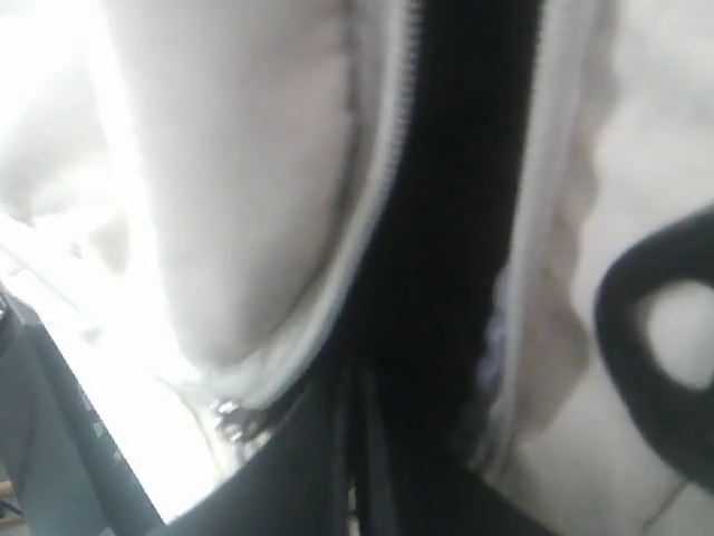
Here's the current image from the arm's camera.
<question>pixel (79, 513) further than 8 inches from cam
Return JSON.</question>
<answer>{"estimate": true}</answer>
<question>Estimate the distance from the camera to pixel (337, 411). I need it in inches. Return JSON.</question>
<answer>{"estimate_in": 3.5}</answer>
<question>Length of the straight line joining pixel (289, 479) and pixel (79, 513)? I need it in inches. Return JSON.</question>
<answer>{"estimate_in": 21.2}</answer>
<question>the depth at pixel (312, 433)? I need it in inches. Return JSON.</question>
<answer>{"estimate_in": 3.3}</answer>
<question>How far back from the lens is pixel (70, 494)? I need it in inches. Return JSON.</question>
<answer>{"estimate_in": 19.6}</answer>
<question>So how far away from us is pixel (289, 479) in this picture? I need it in inches. Return JSON.</question>
<answer>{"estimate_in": 2.8}</answer>
